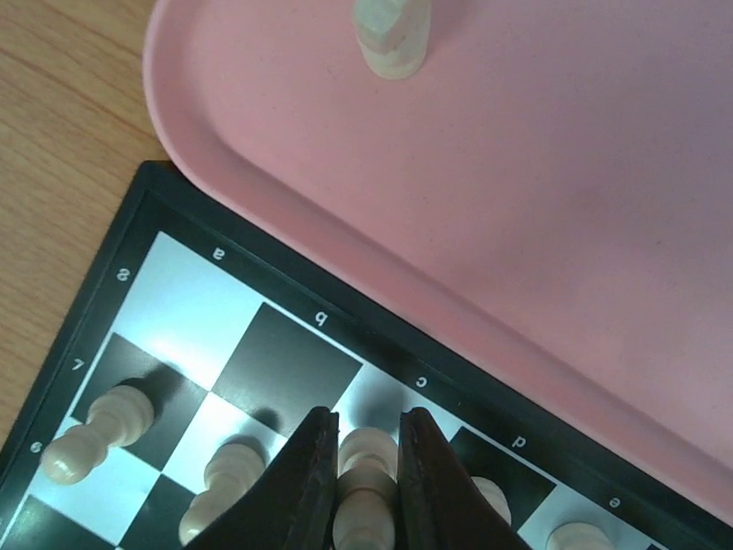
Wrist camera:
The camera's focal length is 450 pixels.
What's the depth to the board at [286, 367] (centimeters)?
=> 12.2
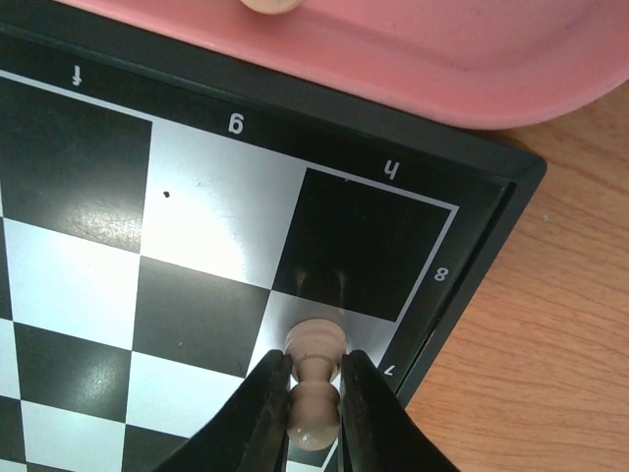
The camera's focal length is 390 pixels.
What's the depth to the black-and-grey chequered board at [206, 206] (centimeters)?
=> 8.3
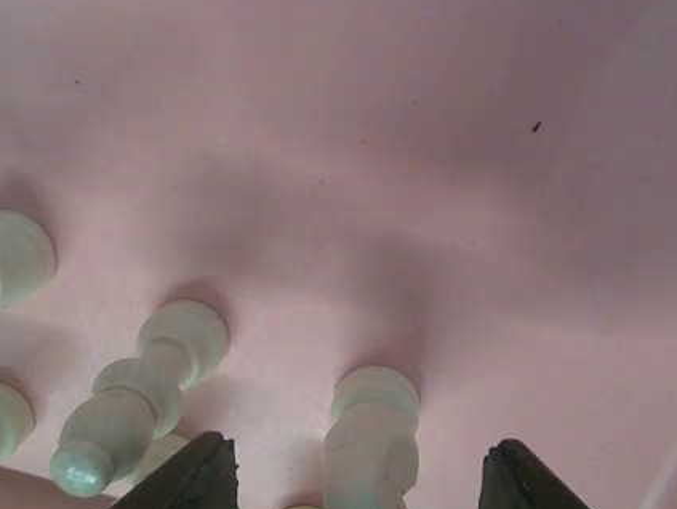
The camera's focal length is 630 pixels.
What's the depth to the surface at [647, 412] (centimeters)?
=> 11.7
